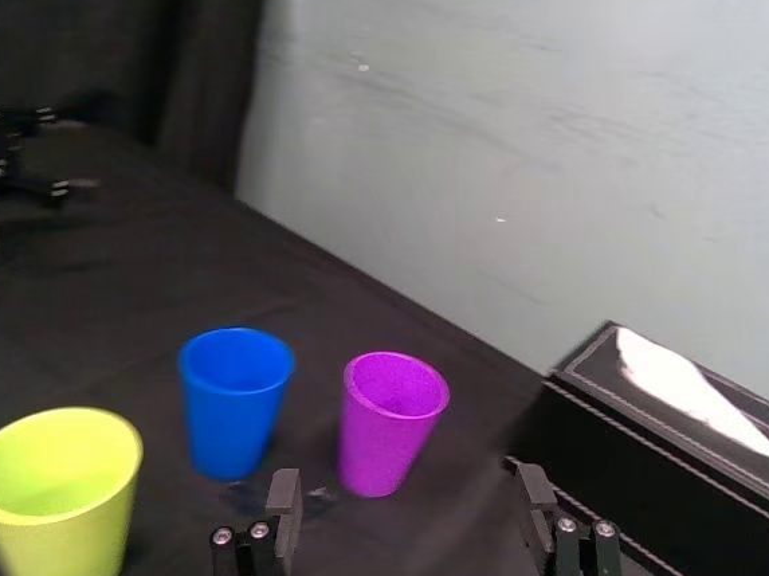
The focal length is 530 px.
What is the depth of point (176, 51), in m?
0.87
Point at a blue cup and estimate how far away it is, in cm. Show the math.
Location: (236, 371)
Opposite edges: (236, 328), (236, 478)
Span in the image = 478 − 328 = 150 px
True span ≈ 9.5 cm
Distance from the camera = focal length × true span ÷ span in the image = 530 × 9.5 ÷ 150 = 33.6 cm
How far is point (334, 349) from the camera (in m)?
0.48
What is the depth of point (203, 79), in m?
0.91
